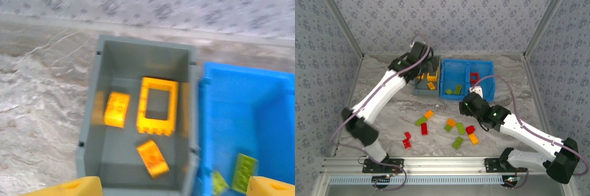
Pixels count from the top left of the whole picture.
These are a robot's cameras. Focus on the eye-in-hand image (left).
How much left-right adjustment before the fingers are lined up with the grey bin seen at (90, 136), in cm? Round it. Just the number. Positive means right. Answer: -11
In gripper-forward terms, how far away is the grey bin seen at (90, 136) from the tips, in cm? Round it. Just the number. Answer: 16
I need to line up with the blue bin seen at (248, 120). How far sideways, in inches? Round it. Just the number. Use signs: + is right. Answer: 6
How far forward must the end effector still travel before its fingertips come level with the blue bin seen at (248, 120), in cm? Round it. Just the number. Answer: 31
